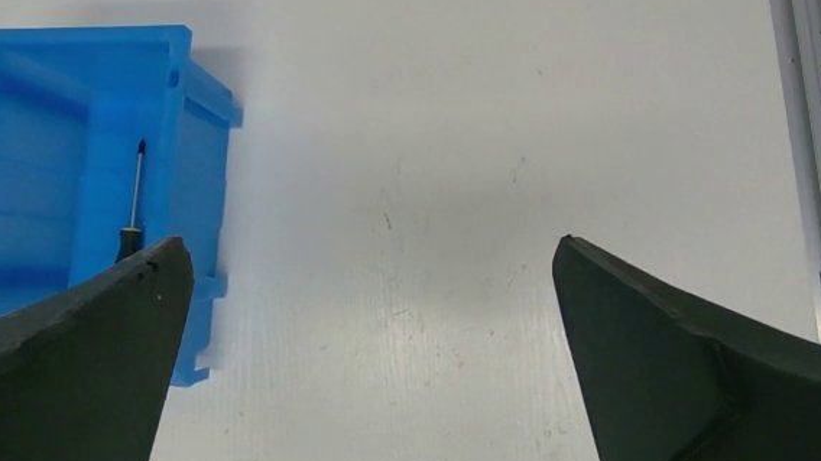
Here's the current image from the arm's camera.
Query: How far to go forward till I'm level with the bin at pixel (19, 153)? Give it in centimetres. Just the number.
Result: 22
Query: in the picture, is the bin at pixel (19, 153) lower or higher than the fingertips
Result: higher
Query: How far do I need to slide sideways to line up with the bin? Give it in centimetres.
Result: 26 left
